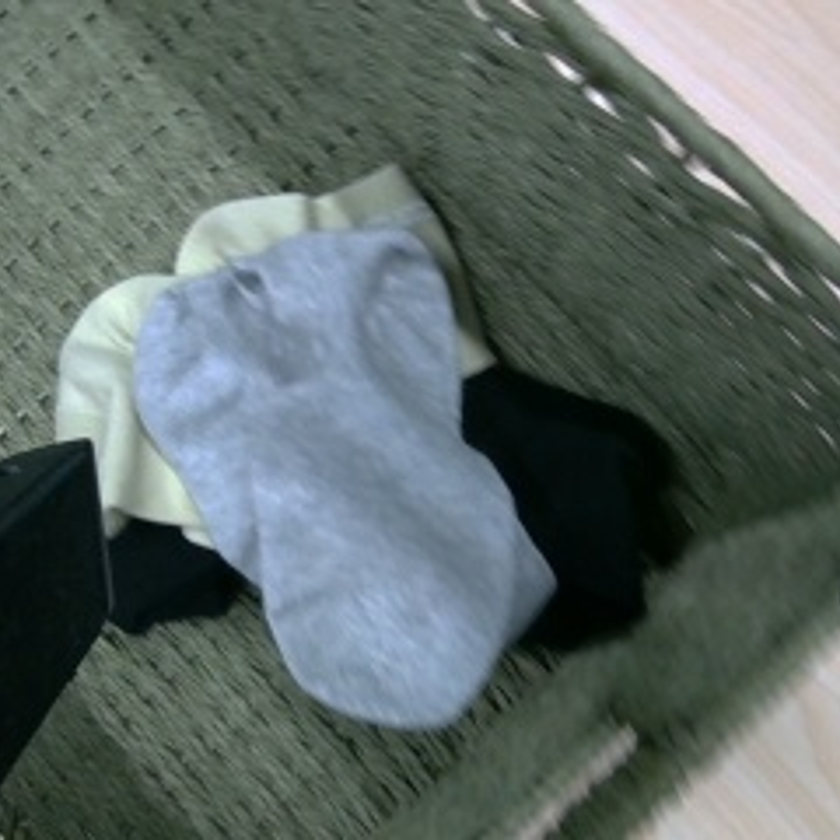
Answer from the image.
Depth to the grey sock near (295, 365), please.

The camera is 21.7 cm from the grey sock near (295, 365).

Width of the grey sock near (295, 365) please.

Best guess: 7.7 cm.

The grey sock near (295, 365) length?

It's about 12.9 cm long.

